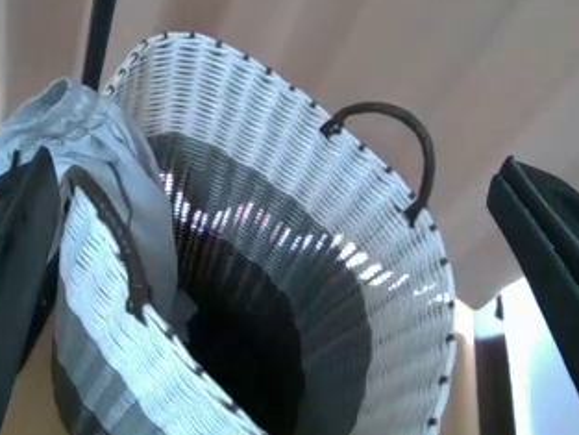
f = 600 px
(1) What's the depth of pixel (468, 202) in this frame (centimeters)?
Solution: 103.0 cm.
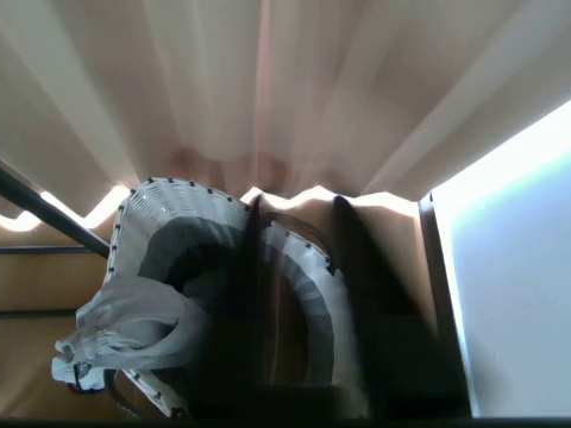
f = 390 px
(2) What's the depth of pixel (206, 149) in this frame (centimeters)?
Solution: 79.3 cm.
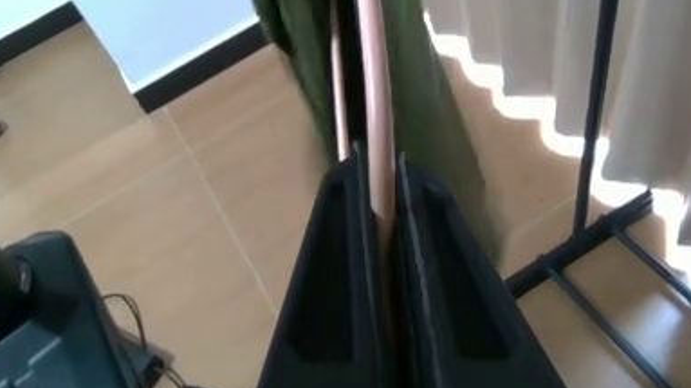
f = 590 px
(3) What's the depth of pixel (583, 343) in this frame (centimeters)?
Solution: 105.8 cm.
